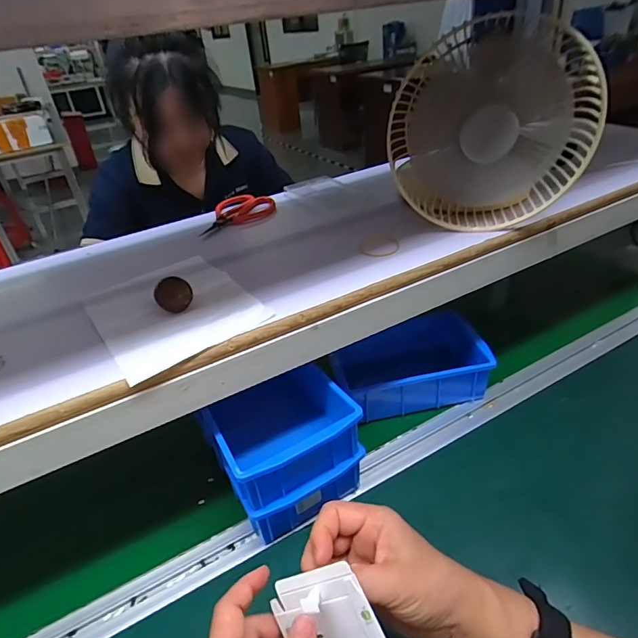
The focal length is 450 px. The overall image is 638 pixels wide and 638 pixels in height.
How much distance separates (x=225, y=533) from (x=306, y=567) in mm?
193

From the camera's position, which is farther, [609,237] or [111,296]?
[609,237]

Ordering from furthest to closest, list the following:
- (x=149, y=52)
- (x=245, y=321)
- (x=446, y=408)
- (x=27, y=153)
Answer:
(x=27, y=153) > (x=149, y=52) > (x=446, y=408) > (x=245, y=321)

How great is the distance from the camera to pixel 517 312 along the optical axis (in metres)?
1.033

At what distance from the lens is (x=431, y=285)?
483 millimetres

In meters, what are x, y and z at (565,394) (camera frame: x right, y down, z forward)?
(0.499, 0.152, 0.907)

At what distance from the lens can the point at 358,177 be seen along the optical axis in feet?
2.118

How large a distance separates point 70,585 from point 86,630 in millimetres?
466

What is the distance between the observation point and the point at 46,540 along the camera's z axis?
777mm

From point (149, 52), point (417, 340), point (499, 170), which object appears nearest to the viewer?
point (499, 170)

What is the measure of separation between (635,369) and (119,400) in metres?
0.832

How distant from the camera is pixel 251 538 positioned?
0.472 meters

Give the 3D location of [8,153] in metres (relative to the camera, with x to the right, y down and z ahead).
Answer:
(-1.492, -0.793, 2.171)

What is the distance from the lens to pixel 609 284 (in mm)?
820

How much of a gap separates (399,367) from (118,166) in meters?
0.690

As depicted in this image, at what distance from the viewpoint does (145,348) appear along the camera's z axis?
372 mm

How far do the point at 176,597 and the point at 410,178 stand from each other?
48.9cm

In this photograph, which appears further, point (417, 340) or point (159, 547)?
point (159, 547)

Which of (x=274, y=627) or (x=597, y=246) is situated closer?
(x=274, y=627)

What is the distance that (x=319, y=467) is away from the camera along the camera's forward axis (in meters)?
0.441

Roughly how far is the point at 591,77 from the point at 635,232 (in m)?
0.460

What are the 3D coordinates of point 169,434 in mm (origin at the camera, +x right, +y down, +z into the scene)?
(-295, 227, 888)

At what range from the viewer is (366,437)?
22.78 inches
